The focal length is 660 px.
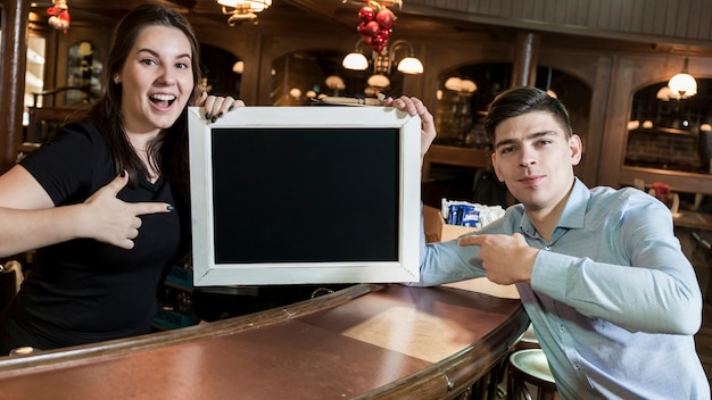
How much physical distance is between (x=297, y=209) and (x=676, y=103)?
28.3 feet

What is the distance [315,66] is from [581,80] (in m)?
4.17

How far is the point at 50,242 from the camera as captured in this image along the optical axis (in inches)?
53.9

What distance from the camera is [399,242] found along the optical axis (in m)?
1.58

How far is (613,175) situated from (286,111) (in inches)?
312

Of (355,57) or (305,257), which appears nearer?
(305,257)

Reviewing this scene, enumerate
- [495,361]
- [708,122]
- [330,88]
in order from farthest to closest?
[330,88], [708,122], [495,361]

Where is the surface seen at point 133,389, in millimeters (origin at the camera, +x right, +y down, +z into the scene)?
(-353, 301, 1051)

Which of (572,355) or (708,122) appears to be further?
(708,122)

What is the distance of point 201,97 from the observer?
155 cm

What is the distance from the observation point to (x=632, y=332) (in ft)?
4.86

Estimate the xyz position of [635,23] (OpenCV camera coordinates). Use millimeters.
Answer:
(3070, -1945, 7277)

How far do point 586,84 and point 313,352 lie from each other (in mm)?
8278

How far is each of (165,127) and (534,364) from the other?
5.18ft

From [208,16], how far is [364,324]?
8.28 metres

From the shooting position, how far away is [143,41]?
5.44 ft

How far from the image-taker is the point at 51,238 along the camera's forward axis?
136 cm

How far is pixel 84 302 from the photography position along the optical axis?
160 cm

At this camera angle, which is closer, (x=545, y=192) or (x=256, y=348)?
(x=256, y=348)

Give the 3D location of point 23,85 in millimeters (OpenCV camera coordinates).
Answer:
(-3181, -1093, 6328)

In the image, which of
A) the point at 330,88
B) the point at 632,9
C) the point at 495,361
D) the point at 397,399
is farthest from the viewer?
the point at 330,88

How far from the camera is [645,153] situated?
888 centimetres

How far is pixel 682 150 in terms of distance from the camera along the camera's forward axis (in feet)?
28.9
